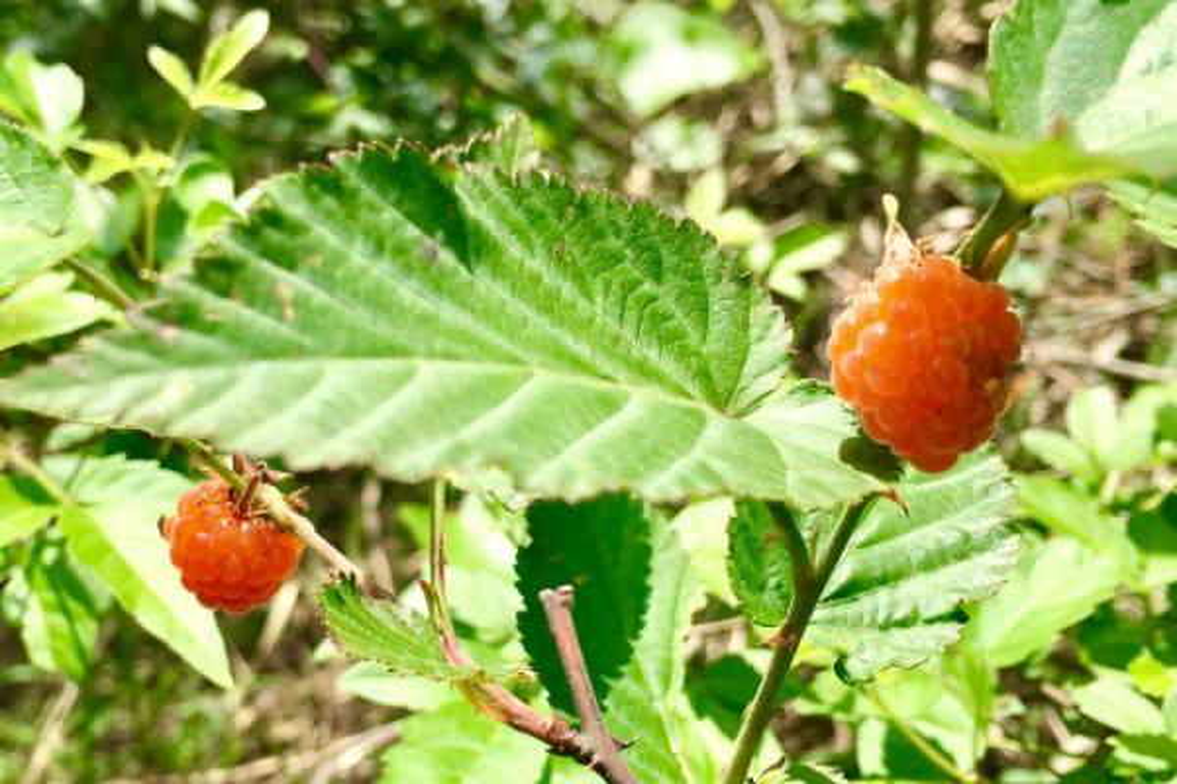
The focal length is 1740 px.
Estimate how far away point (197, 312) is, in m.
0.13
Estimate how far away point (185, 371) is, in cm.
13.1
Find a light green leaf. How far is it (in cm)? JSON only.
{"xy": [993, 147], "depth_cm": 11.8}
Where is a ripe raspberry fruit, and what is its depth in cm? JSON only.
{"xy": [926, 355], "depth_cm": 14.1}
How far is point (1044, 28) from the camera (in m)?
0.15
